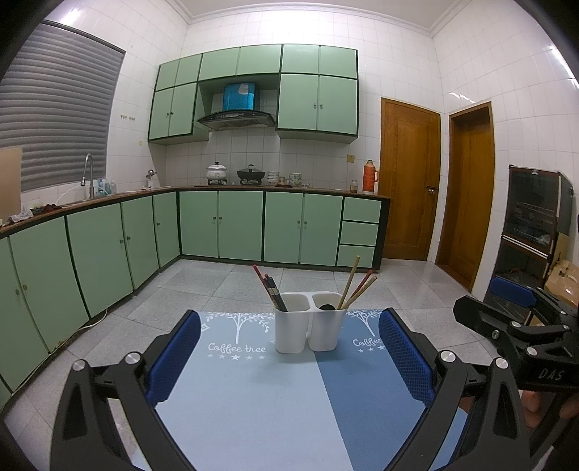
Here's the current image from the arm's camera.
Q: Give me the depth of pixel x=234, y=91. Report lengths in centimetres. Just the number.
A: 193.8
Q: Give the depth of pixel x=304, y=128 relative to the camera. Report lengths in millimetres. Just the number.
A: 1901
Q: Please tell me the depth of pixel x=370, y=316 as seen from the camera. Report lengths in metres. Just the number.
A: 0.599
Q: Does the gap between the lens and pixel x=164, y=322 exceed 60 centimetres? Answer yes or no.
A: Yes.
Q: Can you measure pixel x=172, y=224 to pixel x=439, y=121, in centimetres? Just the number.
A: 349.9
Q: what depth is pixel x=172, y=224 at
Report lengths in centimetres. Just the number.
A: 202.9
